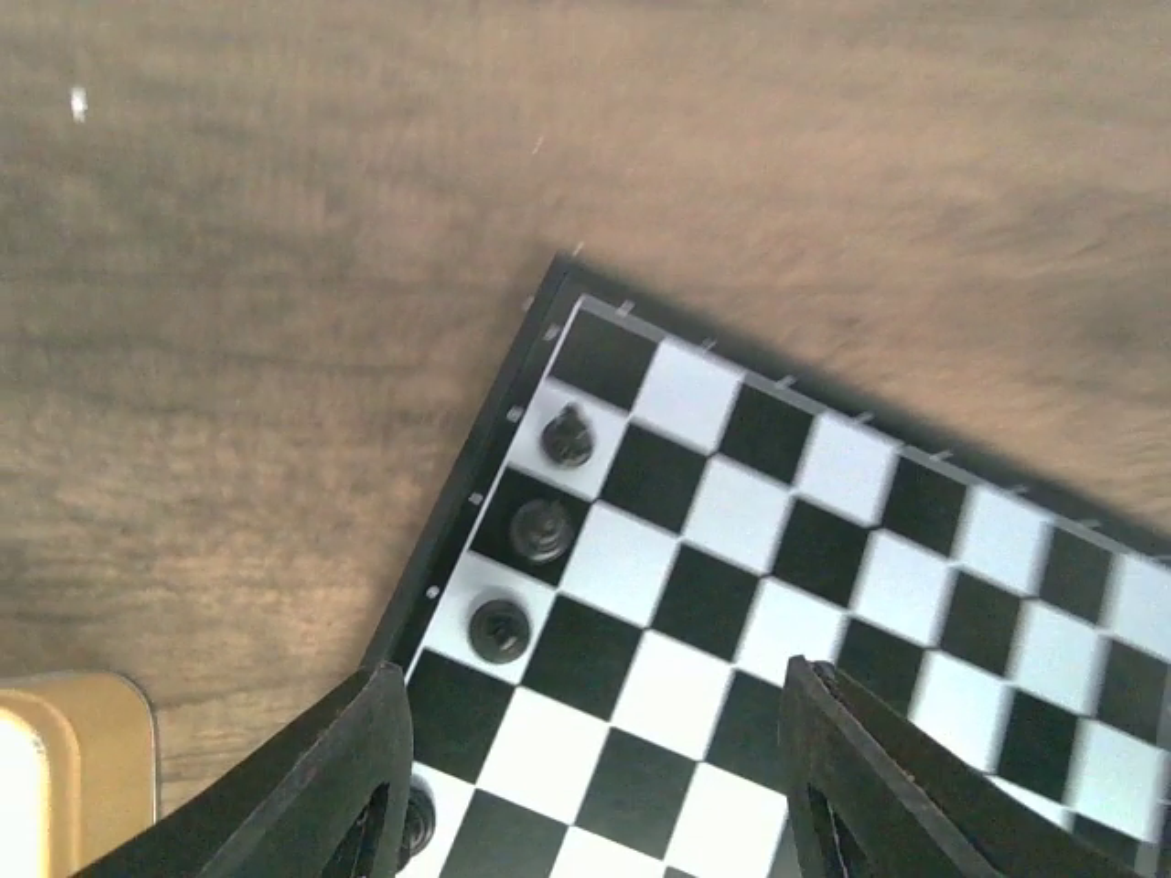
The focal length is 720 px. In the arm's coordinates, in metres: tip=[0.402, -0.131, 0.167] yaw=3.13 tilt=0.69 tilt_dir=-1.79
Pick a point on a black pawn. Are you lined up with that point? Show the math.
Black pawn: pixel (568, 438)
Going straight down, the gripper lands at: (526, 658)
Gap right in the picture ~ 0.012 m
Gap up in the picture ~ 0.070 m
Picture right, in the arm's axes = (cos(yaw), sin(yaw)) = (cos(3.13), sin(3.13)) = (-1.000, 0.012)
Picture up, in the arm's axes = (-sin(yaw), cos(yaw)) = (-0.012, -1.000)
Move = gap right * picture right + gap up * picture up = 0.012 * (-1.000, 0.012) + 0.070 * (-0.012, -1.000) = (-0.013, -0.070) m
New position = tip + move = (0.402, -0.131) + (-0.013, -0.070) = (0.389, -0.201) m
Distance to move = sqrt((-0.013)**2 + (-0.070)**2) = 0.071 m
Lined up (within 0.02 m)? 0.071 >= 0.02, so no
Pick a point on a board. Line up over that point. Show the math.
Board: pixel (762, 516)
Going straight down, the gripper lands at: (526, 658)
Gap right in the picture ~ 0.080 m
Gap up in the picture ~ 0.046 m
Picture right, in the arm's axes = (cos(yaw), sin(yaw)) = (cos(3.13), sin(3.13)) = (-1.000, 0.012)
Picture up, in the arm's axes = (-sin(yaw), cos(yaw)) = (-0.012, -1.000)
Move = gap right * picture right + gap up * picture up = 0.080 * (-1.000, 0.012) + 0.046 * (-0.012, -1.000) = (-0.081, -0.045) m
New position = tip + move = (0.402, -0.131) + (-0.081, -0.045) = (0.321, -0.176) m
Distance to move = sqrt((-0.081)**2 + (-0.045)**2) = 0.093 m
Lined up to begin with (within 0.02 m)? 0.093 >= 0.02, so no
